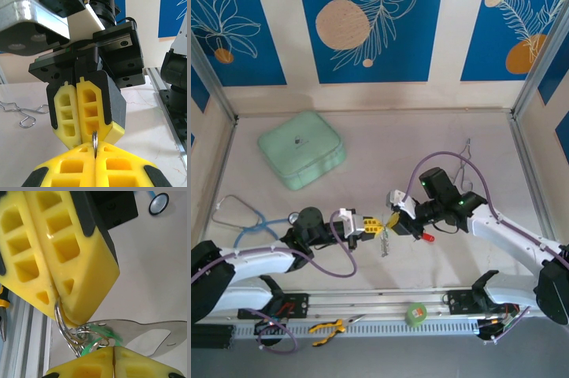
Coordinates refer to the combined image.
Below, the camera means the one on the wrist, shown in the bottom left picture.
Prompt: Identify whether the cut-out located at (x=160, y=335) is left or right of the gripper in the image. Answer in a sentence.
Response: To center on the cut-out located at (x=160, y=335), the arm must translate right.

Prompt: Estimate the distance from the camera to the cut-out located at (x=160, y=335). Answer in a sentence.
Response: The distance from the camera to the cut-out located at (x=160, y=335) is 240 millimetres.

